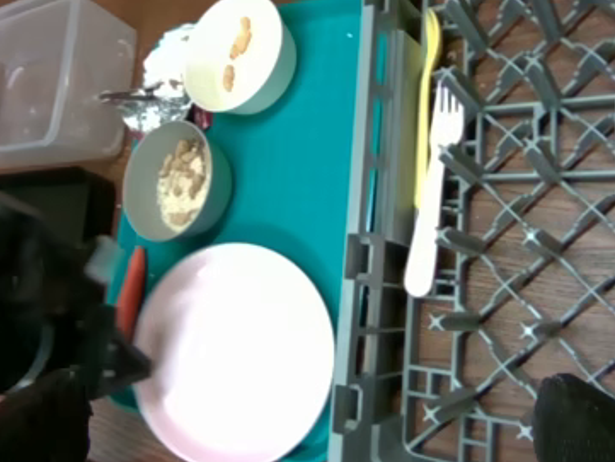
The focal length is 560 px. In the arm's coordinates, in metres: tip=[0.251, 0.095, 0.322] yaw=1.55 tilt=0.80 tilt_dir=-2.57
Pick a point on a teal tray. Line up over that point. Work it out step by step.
Teal tray: at (293, 140)
Where the gripper would land: (553, 339)
Error right in the picture ≈ -0.214 m
Error up in the picture ≈ 0.177 m
Picture right, in the arm's axes = (cos(yaw), sin(yaw)) = (cos(1.55), sin(1.55)) = (0.021, 1.000)
Picture up, in the arm's axes = (-sin(yaw), cos(yaw)) = (-1.000, 0.021)
Move = error right · picture right + error up · picture up = -0.214 · (0.021, 1.000) + 0.177 · (-1.000, 0.021) = (-0.181, -0.210) m
Goal = tip + move = (0.251, 0.095) + (-0.181, -0.210) = (0.070, -0.115) m
Distance to move = √((-0.181)² + (-0.210)²) = 0.277 m
Lined up to begin with (within 0.02 m)? 0.277 ≥ 0.02, so no
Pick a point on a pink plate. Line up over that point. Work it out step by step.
Pink plate: at (234, 336)
Where the gripper would land: (553, 339)
Error right in the picture ≈ -0.271 m
Error up in the picture ≈ -0.004 m
Picture right, in the arm's axes = (cos(yaw), sin(yaw)) = (cos(1.55), sin(1.55)) = (0.021, 1.000)
Picture up, in the arm's axes = (-sin(yaw), cos(yaw)) = (-1.000, 0.021)
Move = error right · picture right + error up · picture up = -0.271 · (0.021, 1.000) + (-0.004) · (-1.000, 0.021) = (-0.002, -0.271) m
Goal = tip + move = (0.251, 0.095) + (-0.002, -0.271) = (0.249, -0.176) m
Distance to move = √((-0.002)² + (-0.271)²) = 0.271 m
Lined up to begin with (within 0.02 m)? 0.271 ≥ 0.02, so no
